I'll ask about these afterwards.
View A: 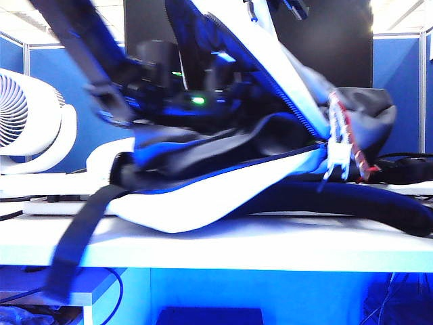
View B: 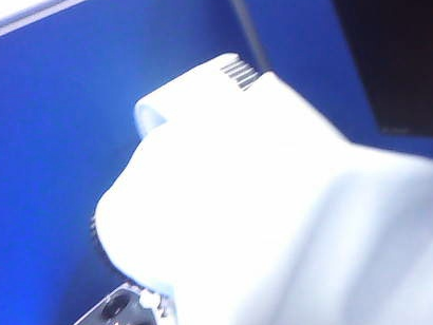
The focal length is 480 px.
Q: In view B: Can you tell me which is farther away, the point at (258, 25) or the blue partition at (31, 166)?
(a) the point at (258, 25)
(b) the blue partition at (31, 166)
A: (a) the point at (258, 25)
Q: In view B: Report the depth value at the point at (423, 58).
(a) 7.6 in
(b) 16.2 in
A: (b) 16.2 in
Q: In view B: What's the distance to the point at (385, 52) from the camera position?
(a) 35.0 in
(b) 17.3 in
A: (b) 17.3 in
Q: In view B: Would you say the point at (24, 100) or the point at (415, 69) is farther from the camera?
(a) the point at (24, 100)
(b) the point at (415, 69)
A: (a) the point at (24, 100)
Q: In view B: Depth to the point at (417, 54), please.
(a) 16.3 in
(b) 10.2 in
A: (a) 16.3 in
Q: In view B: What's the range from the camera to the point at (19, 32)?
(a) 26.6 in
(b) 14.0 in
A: (a) 26.6 in
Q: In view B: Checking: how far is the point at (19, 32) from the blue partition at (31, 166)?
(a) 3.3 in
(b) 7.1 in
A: (b) 7.1 in
